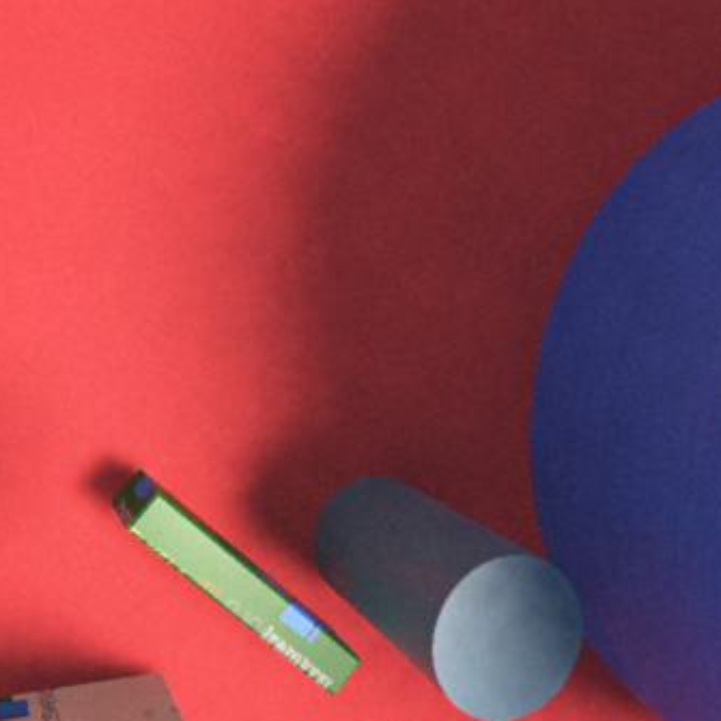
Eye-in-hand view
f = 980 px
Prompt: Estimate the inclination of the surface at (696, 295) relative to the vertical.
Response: about 6 degrees

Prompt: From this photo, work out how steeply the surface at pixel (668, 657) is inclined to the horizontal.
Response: about 83 degrees

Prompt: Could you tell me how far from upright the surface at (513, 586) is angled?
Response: about 90 degrees

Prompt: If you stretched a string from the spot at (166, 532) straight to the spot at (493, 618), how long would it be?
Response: about 3 inches

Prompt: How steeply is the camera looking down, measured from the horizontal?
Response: about 66 degrees

